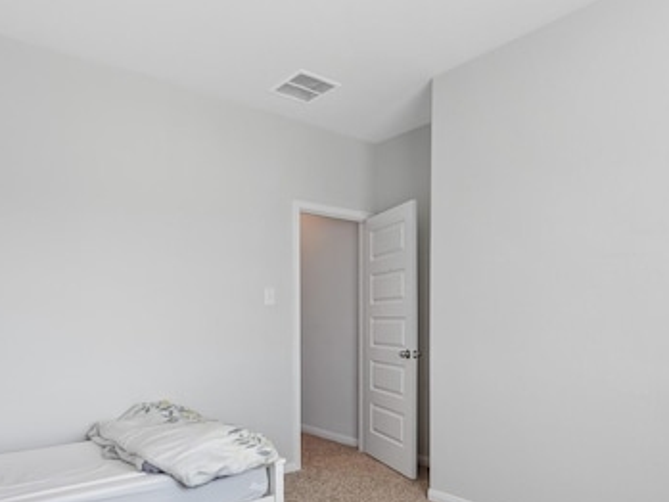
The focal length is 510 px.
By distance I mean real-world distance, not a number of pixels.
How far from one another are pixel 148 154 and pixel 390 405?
2.45 metres

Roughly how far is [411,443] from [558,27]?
260 centimetres

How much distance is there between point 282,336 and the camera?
363 centimetres

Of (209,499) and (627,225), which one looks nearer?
(209,499)

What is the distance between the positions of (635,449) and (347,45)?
2.44m

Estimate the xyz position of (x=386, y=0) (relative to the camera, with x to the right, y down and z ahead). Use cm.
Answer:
(22, -115, 258)

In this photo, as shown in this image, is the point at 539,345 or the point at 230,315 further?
the point at 230,315

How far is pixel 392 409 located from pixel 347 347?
880 millimetres

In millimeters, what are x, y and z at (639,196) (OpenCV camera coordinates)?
(1334, -221, 2484)

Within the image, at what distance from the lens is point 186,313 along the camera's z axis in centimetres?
317

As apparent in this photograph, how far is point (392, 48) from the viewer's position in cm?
301

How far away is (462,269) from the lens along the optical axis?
3.11 meters

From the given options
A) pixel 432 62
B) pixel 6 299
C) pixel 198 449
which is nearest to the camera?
pixel 198 449

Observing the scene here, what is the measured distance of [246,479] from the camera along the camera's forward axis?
7.28 feet

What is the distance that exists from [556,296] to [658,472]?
885 millimetres

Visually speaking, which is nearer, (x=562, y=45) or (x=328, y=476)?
(x=562, y=45)

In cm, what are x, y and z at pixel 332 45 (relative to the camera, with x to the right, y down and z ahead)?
(-3, -109, 293)

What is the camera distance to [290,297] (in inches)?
146

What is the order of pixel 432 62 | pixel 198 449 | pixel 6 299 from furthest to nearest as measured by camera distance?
1. pixel 432 62
2. pixel 6 299
3. pixel 198 449

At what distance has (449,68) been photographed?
326 cm

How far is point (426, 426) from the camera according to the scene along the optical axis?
3.83 metres

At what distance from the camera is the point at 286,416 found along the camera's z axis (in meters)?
3.56

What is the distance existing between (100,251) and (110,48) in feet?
3.66
